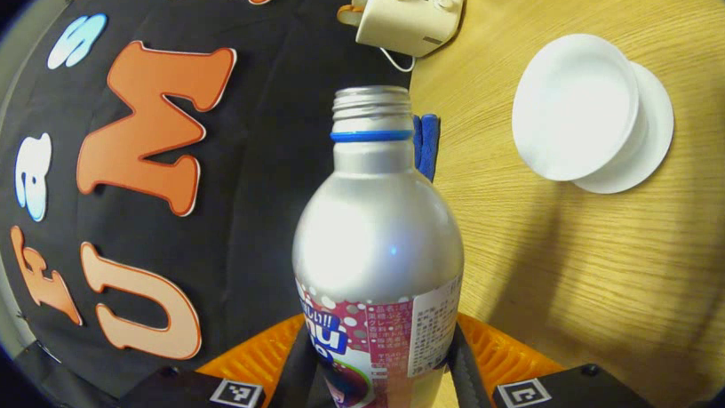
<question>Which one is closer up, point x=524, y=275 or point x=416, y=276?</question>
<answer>point x=416, y=276</answer>
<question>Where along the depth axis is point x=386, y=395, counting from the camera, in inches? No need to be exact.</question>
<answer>4 inches</answer>
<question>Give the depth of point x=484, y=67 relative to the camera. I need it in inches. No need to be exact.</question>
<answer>10 inches</answer>
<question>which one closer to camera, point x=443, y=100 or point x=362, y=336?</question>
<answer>point x=362, y=336</answer>
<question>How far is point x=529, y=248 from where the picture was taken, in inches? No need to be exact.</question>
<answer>7 inches</answer>
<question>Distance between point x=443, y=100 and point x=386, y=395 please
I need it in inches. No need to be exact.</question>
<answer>15 inches</answer>
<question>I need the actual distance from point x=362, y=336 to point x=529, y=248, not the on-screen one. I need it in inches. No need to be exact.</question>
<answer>6 inches</answer>
